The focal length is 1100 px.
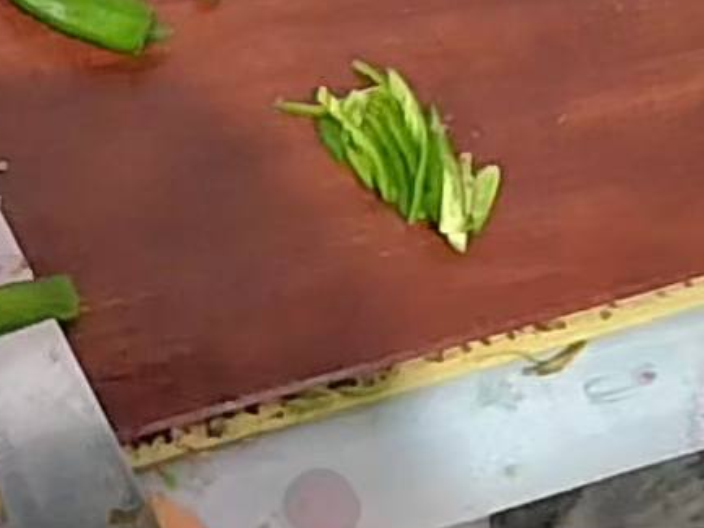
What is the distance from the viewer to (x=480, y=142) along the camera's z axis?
0.442 m

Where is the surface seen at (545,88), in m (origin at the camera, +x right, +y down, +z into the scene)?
(0.071, -0.069, 0.458)

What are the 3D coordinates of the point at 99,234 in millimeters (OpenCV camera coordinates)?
(-92, -10, 389)

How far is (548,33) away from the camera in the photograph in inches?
18.51

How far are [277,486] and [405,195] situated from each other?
0.383 ft

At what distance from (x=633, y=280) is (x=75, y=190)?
0.666 ft

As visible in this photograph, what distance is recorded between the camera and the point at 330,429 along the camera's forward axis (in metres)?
0.387

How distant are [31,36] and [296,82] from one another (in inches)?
4.27

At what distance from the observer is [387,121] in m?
0.429

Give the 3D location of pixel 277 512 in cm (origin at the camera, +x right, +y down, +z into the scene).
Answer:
(-2.6, 8.2, 36.9)

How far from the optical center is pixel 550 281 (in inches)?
16.67

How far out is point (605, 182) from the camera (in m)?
0.446

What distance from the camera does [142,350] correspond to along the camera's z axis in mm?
375

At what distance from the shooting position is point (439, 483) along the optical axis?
1.249ft

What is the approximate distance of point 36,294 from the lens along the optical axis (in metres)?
0.362
